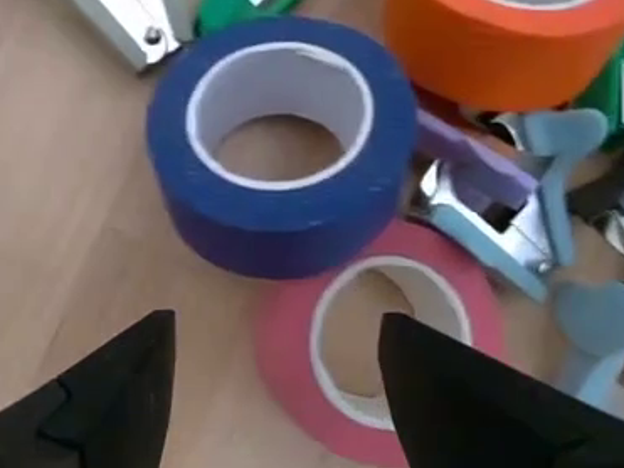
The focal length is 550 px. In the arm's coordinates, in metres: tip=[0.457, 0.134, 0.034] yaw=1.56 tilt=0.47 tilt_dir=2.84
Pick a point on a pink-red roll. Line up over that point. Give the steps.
Pink-red roll: pixel (290, 359)
Going straight down, the gripper lands at: (263, 332)
Offset right in the picture ~ 0.007 m
Offset up in the picture ~ -0.006 m
Picture right, in the arm's axes = (cos(yaw), sin(yaw)) = (cos(1.56), sin(1.56)) = (0.011, 1.000)
Picture up, in the arm's axes = (-sin(yaw), cos(yaw)) = (-1.000, 0.011)
Move = offset right * picture right + offset up * picture up = 0.007 * (0.011, 1.000) + (-0.006) * (-1.000, 0.011) = (0.006, 0.007) m
Goal = tip + move = (0.457, 0.134) + (0.006, 0.007) = (0.463, 0.141) m
Distance to move = sqrt(0.006**2 + 0.007**2) = 0.009 m
Lined up before the move (within 0.02 m)? 0.009 < 0.02, so yes
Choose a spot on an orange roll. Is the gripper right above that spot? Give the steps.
Orange roll: pixel (523, 10)
Going straight down, the gripper lands at: (263, 332)
Offset right in the picture ~ 0.057 m
Offset up in the picture ~ 0.074 m
Picture right, in the arm's axes = (cos(yaw), sin(yaw)) = (cos(1.56), sin(1.56)) = (0.011, 1.000)
Picture up, in the arm's axes = (-sin(yaw), cos(yaw)) = (-1.000, 0.011)
Move = offset right * picture right + offset up * picture up = 0.057 * (0.011, 1.000) + 0.074 * (-1.000, 0.011) = (-0.073, 0.058) m
Goal = tip + move = (0.457, 0.134) + (-0.073, 0.058) = (0.384, 0.192) m
Distance to move = sqrt((-0.073)**2 + 0.058**2) = 0.093 m
Lined up (within 0.02 m)? 0.093 >= 0.02, so no
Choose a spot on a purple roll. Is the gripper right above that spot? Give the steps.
Purple roll: pixel (283, 135)
Going straight down, the gripper lands at: (263, 332)
Offset right in the picture ~ 0.010 m
Offset up in the picture ~ 0.055 m
Picture right, in the arm's axes = (cos(yaw), sin(yaw)) = (cos(1.56), sin(1.56)) = (0.011, 1.000)
Picture up, in the arm's axes = (-sin(yaw), cos(yaw)) = (-1.000, 0.011)
Move = offset right * picture right + offset up * picture up = 0.010 * (0.011, 1.000) + 0.055 * (-1.000, 0.011) = (-0.055, 0.011) m
Goal = tip + move = (0.457, 0.134) + (-0.055, 0.011) = (0.402, 0.145) m
Distance to move = sqrt((-0.055)**2 + 0.011**2) = 0.056 m
Lined up (within 0.02 m)? 0.056 >= 0.02, so no
